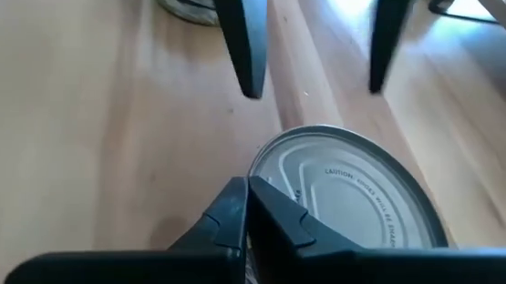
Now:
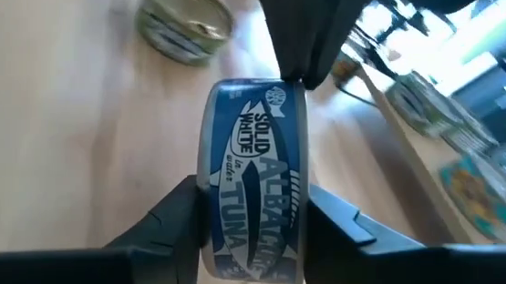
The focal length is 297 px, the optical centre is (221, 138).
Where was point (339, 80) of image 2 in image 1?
[434, 2]
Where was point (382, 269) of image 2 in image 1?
on the gripper
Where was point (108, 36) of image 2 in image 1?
[120, 14]
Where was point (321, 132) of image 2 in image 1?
[410, 75]
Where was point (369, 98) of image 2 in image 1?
[486, 15]
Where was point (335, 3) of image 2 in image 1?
moved
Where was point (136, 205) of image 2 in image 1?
[151, 199]
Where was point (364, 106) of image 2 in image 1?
[477, 27]
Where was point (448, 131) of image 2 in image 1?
out of view
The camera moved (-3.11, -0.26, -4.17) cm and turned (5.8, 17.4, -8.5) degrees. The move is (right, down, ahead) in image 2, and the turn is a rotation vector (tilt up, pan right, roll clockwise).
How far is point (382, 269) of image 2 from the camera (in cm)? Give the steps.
Same point in image 1: it moves with the camera, so can't triangulate
Depth by eye: about 5.2 cm
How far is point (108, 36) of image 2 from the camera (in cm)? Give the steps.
Same point in image 1: (120, 14)
Lens distortion: small
Corrected for the turn = (120, 14) rotated by (-5.8, -17.4, 8.5) degrees = (33, 10)
Disparity in x = 33 - 108 = -75 px
Pixels from centre = 33 - 221 = -188 px
Depth = (focal length * move right - pixels from centre * move ahead) / disparity = (297 * (-3.11) - (-188) * (-4.17)) / (-75) = (-923.67 - 783.96) / (-75) = -1707.63 / (-75) = 22.8 cm
